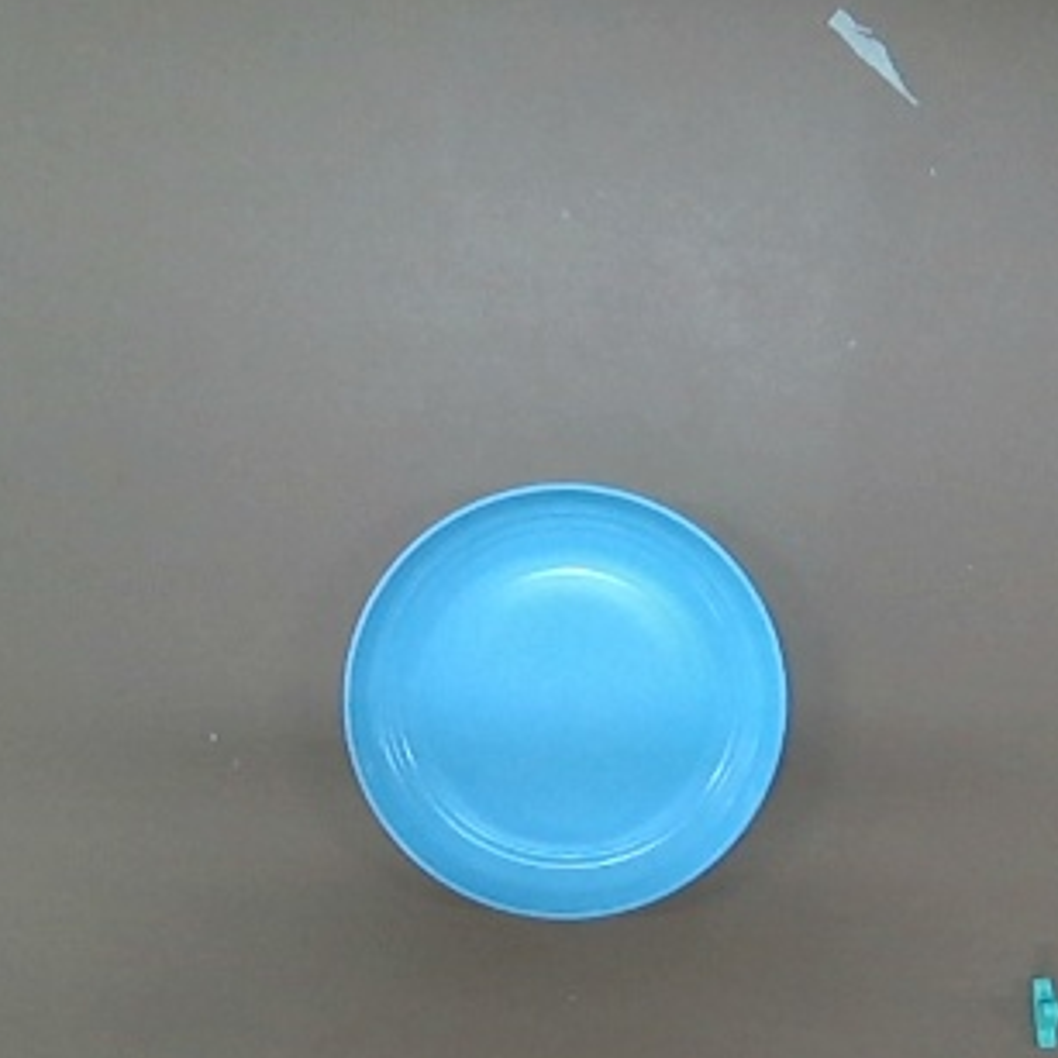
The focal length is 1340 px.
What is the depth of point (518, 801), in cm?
61.9
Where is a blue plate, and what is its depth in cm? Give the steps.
Pixel: (566, 670)
Edges: (346, 703), (784, 703)
Size in pixels = 784 − 346 = 438 px
Real size ≈ 19.6 cm
Depth = focal length × real size / size in pixels = 1340 × 19.6 / 438 = 60.0 cm
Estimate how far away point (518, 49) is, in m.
0.592
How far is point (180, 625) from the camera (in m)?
0.614
